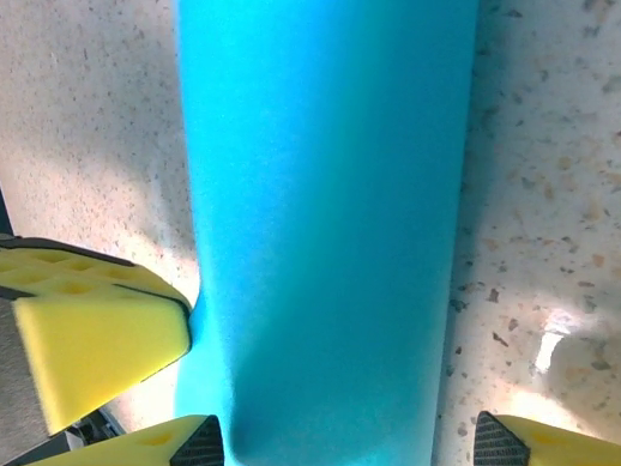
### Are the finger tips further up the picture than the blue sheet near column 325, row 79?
no

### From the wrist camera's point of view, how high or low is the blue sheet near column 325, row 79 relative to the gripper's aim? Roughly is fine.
up 7 cm

